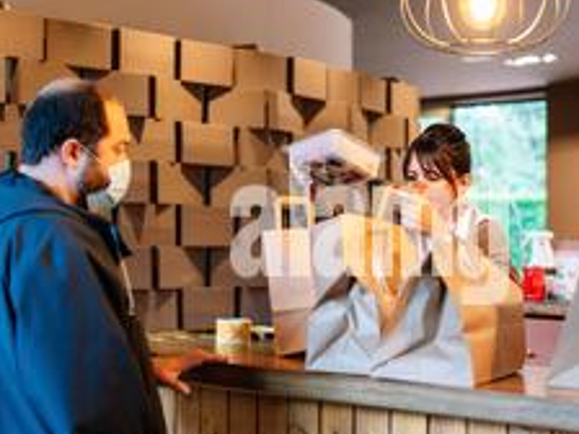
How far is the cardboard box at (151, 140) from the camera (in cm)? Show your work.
Endpoints: (133, 139), (176, 139)
Physical span: about 18.8 cm
Span in pixels = 176 - 133 = 43 px
Focal length: about 1090 px
Distance from the camera = focal length * physical span / span in pixels = 1090 * 18.8 / 43 = 476.6 cm
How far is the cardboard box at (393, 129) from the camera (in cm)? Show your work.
Endpoints: (369, 132), (412, 132)
Physical span: about 24.0 cm
Span in pixels = 412 - 369 = 43 px
Distance from the camera = focal length * physical span / span in pixels = 1090 * 24.0 / 43 = 608.4 cm
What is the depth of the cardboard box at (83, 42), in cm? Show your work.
Endpoints: (44, 41), (112, 49)
Physical span: about 28.6 cm
Span in pixels = sqrt((112 - 44)^2 + (49 - 41)^2) = 68 px
Distance from the camera = focal length * physical span / span in pixels = 1090 * 28.6 / 68 = 458.4 cm
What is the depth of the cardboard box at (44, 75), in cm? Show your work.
Endpoints: (13, 100), (71, 68)
Physical span: about 26.7 cm
Span in pixels = sqrt((71 - 13)^2 + (100 - 68)^2) = 66 px
Distance from the camera = focal length * physical span / span in pixels = 1090 * 26.7 / 66 = 441.0 cm
